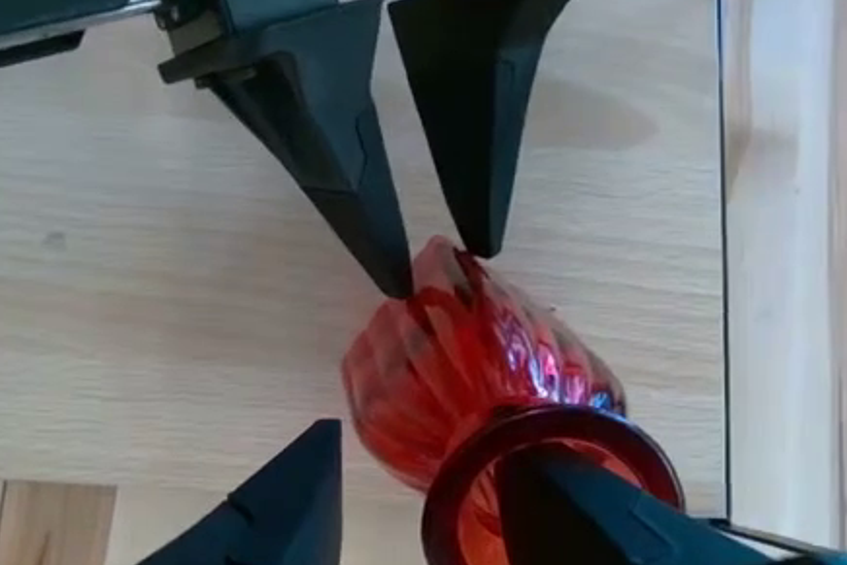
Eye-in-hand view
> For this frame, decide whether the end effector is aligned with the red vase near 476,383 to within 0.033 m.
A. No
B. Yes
B
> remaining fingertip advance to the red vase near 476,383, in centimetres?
2.1 cm.
